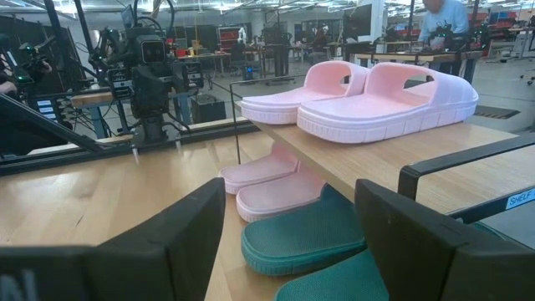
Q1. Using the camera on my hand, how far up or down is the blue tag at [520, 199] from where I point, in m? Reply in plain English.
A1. Jog 0.04 metres down.

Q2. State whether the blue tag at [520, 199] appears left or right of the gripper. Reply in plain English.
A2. From what I can see, right.

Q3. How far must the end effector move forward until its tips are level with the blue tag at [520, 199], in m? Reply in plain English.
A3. That'd be 0.06 metres.

